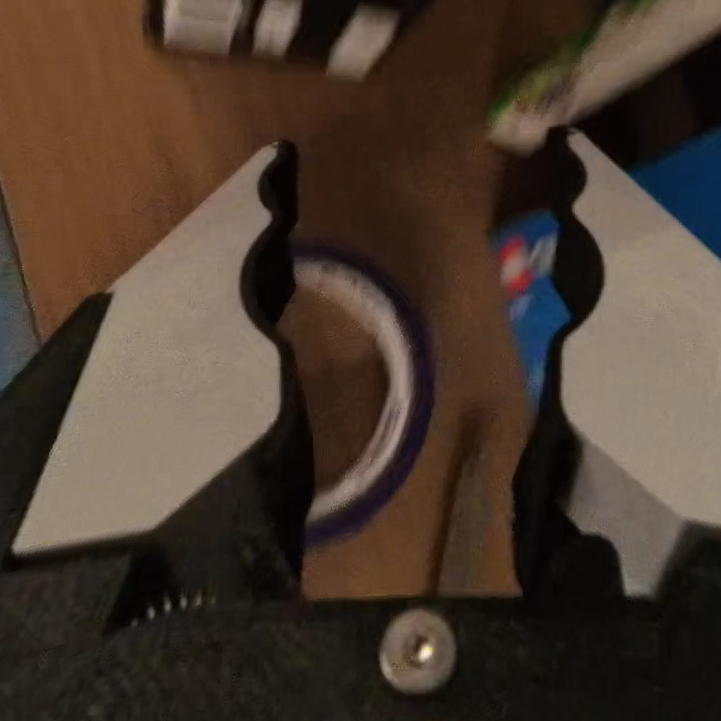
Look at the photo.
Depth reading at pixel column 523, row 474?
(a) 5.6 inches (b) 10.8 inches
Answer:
(b)
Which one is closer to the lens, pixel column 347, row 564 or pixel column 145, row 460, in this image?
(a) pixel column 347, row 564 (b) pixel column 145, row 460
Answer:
(b)
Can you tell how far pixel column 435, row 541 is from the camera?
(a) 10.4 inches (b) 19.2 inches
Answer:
(a)
